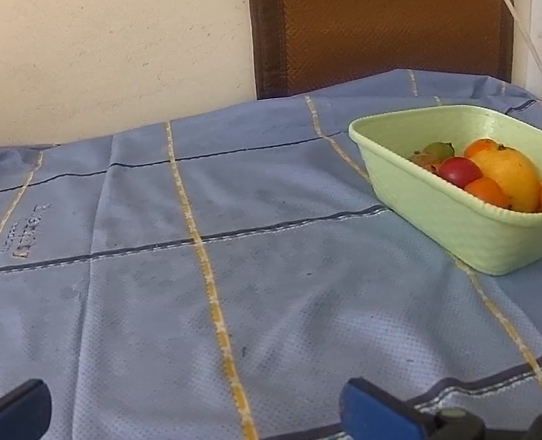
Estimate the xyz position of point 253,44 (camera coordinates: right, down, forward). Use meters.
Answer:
(-0.014, -0.201, 0.499)

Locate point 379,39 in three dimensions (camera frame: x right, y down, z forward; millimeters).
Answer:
(137, -222, 526)

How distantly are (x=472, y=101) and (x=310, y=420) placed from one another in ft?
1.659

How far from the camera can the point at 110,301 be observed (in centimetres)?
25.1

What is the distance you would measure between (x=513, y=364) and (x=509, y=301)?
0.160 feet

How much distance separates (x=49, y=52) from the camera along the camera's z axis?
453mm

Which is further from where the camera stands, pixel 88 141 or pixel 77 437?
pixel 88 141

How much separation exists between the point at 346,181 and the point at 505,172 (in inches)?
5.43

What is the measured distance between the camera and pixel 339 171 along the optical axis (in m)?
0.393

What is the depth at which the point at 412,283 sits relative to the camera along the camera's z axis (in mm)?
258

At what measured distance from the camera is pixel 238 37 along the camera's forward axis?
0.504 meters

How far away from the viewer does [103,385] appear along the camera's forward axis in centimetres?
19.7

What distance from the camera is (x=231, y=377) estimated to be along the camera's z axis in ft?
0.668

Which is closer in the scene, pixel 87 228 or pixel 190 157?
pixel 87 228

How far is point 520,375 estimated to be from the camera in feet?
0.652

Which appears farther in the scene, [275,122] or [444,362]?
[275,122]

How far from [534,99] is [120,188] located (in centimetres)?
51.4

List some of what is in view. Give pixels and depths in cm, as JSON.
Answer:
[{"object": "blue checked cloth", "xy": [129, 297], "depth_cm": 25.4}]
